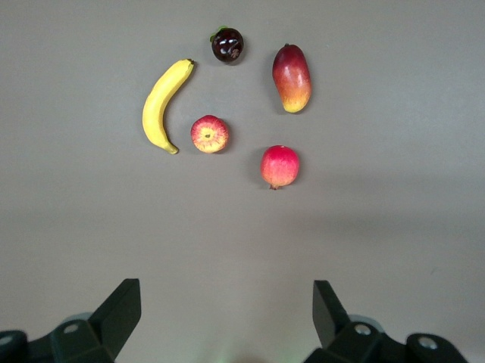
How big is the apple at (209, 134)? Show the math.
True size ≈ 7.2 cm
Opposite edges: (209, 115), (209, 153)
Size in pixels = 153 - 115 = 38 px
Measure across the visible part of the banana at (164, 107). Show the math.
True size ≈ 16.1 cm
Opposite edges: (157, 145), (172, 65)
Size in pixels = sqrt((172 - 157)^2 + (145 - 65)^2) = 81 px
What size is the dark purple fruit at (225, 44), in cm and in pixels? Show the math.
True size ≈ 6.1 cm
Opposite edges: (215, 56), (238, 32)
Size in pixels = sqrt((238 - 215)^2 + (56 - 32)^2) = 33 px
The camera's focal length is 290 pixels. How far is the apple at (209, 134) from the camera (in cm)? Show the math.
Distance from the camera = focal length * true size / size in pixels = 290 * 7.2 / 38 = 54.9 cm
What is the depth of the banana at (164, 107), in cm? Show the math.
Distance from the camera = focal length * true size / size in pixels = 290 * 16.1 / 81 = 57.6 cm
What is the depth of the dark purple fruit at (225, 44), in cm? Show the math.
Distance from the camera = focal length * true size / size in pixels = 290 * 6.1 / 33 = 53.6 cm
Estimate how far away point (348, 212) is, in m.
0.617
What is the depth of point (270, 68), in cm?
58.4
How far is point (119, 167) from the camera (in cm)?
64.5
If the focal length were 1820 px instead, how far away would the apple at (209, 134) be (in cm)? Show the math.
Distance from the camera = focal length * true size / size in pixels = 1820 * 7.2 / 38 = 344.8 cm
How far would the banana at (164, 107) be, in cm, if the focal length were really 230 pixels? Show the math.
Distance from the camera = focal length * true size / size in pixels = 230 * 16.1 / 81 = 45.7 cm
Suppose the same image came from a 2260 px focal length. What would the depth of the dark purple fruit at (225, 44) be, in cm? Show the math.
Distance from the camera = focal length * true size / size in pixels = 2260 * 6.1 / 33 = 417.8 cm
